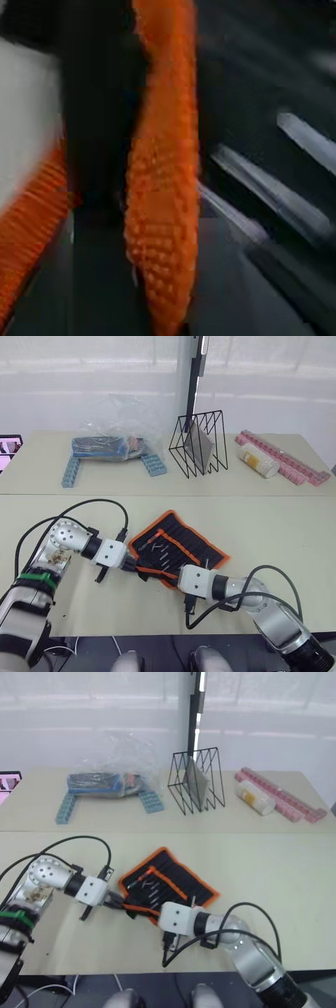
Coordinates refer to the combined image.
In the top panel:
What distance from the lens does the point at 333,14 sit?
16.6 centimetres

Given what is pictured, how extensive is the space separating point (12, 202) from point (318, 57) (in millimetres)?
83

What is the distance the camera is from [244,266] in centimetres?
7.2

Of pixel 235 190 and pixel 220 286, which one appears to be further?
pixel 235 190

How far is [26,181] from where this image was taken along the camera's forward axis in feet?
0.365

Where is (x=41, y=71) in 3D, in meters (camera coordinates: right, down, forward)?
(-0.026, -0.020, 0.127)

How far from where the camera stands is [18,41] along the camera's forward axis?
129 millimetres

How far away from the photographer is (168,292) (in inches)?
2.59

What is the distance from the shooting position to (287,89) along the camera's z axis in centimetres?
14.5

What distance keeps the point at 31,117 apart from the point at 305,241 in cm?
5.6

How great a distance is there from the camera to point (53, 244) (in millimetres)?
81

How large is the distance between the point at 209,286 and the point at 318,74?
0.096 m

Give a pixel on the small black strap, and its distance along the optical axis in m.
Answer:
(30,14), 0.131 m

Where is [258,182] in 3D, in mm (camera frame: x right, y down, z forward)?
(16, 3, 126)

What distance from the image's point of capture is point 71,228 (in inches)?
3.02

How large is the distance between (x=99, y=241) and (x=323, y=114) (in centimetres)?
8.6
